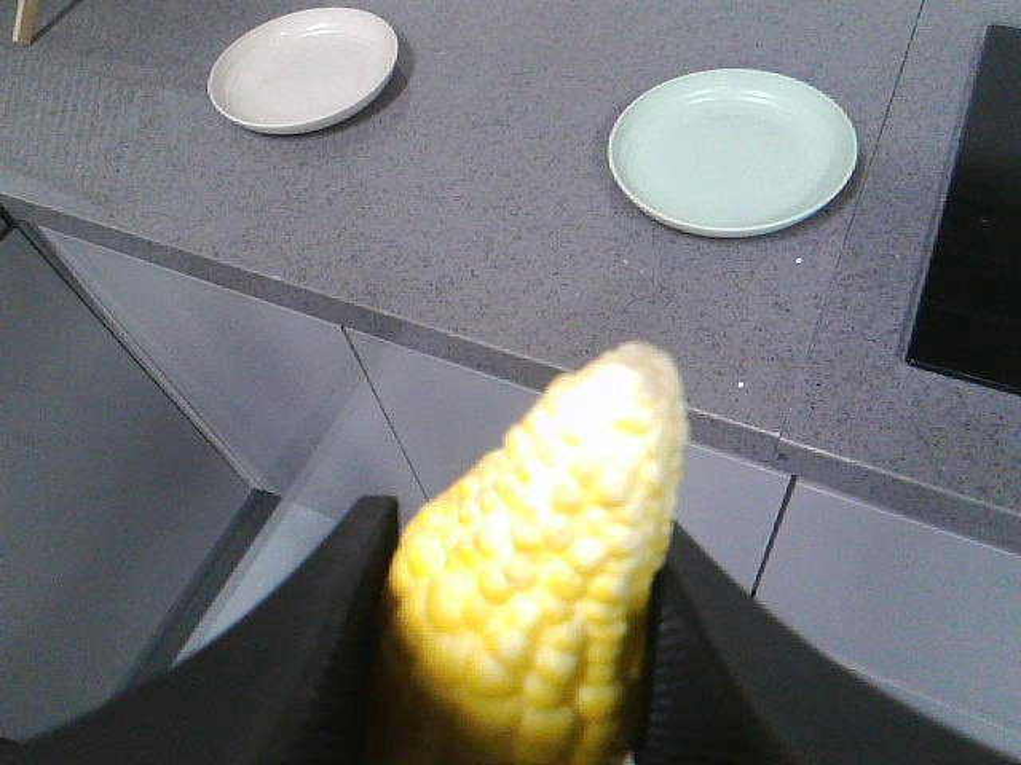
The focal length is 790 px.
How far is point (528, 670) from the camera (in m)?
0.09
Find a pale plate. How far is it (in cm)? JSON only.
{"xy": [725, 152], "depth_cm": 67.5}
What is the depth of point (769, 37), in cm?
76.3
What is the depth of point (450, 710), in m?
0.09
